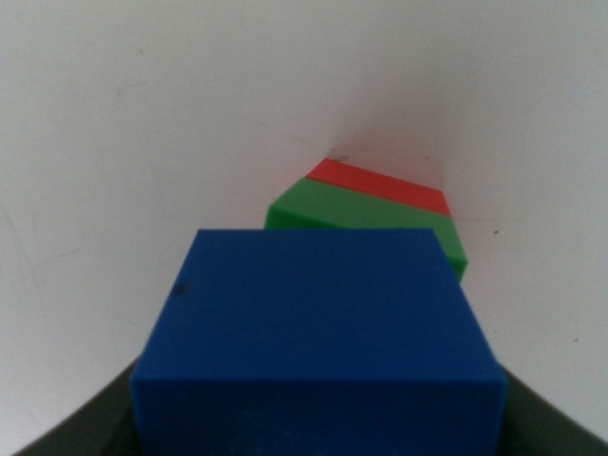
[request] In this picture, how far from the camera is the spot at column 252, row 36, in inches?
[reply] 8.9
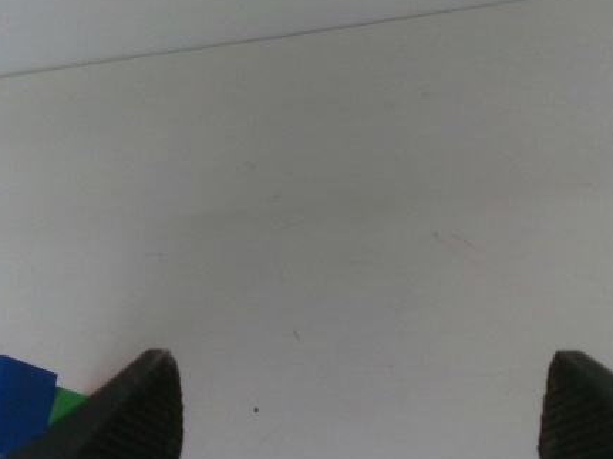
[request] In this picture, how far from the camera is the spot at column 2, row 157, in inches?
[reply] 25.1
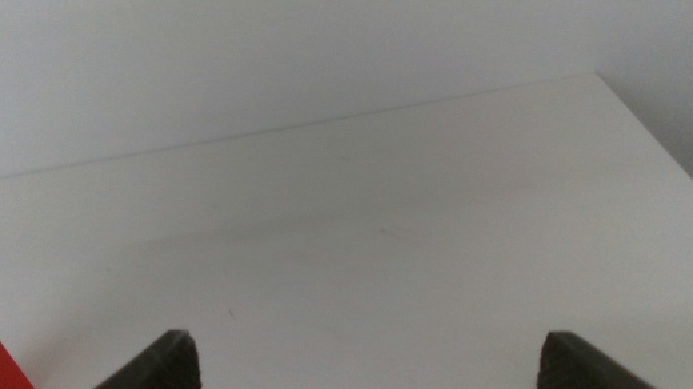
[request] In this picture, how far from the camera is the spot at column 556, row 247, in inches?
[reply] 15.9
